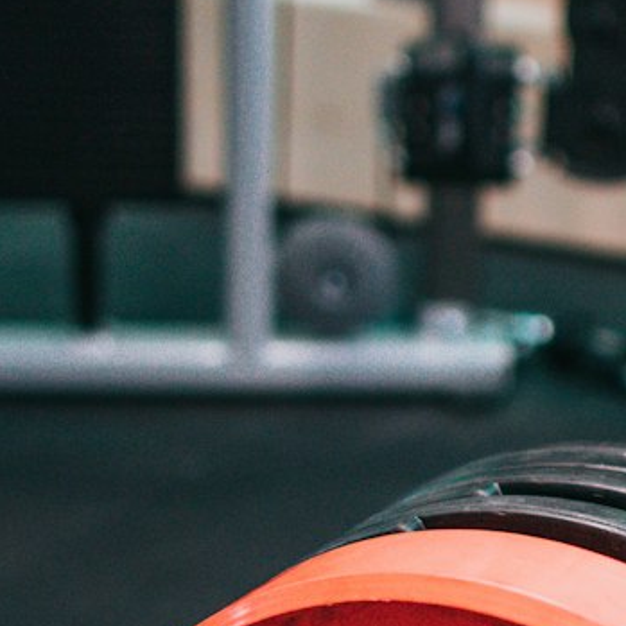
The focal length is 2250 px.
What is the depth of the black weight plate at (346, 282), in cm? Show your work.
Edges: (339, 212), (339, 337)
Actual span ≈ 21.7 cm
Span in the image = 337 - 212 = 125 px
Depth = focal length * actual span / span in the image = 2250 * 21.7 / 125 = 390.6 cm
